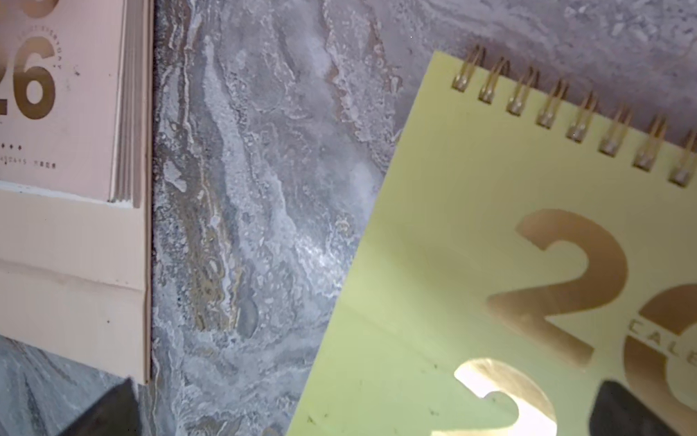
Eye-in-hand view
(1) Range to the green calendar at (449, 255) in inches?
Solution: approx. 5.5 inches
(2) I need to know: is pixel (255, 127) nearer the camera than pixel (23, 170) is? True or false?
Solution: true
(3) is pixel (348, 309) more distant from the lens than pixel (596, 139)
True or false?
Solution: true
